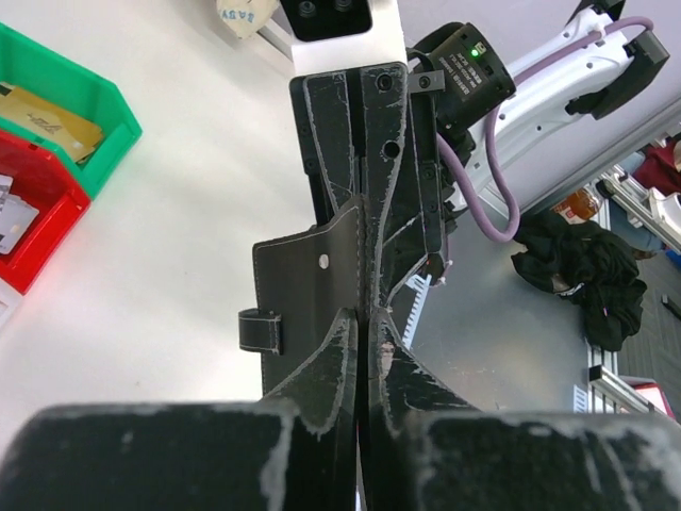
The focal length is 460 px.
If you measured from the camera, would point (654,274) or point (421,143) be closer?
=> point (421,143)
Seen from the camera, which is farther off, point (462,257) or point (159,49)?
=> point (462,257)
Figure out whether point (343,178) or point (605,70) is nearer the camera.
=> point (343,178)
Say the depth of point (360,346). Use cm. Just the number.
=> 11.2
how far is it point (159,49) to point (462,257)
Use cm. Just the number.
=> 58.5
